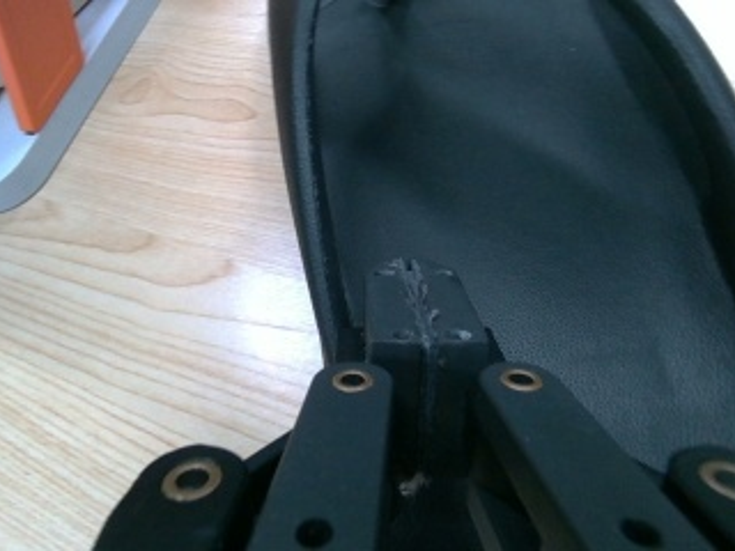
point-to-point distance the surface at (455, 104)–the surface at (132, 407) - 14.0 cm
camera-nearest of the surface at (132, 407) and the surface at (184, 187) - the surface at (132, 407)
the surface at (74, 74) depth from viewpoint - 19.5 cm
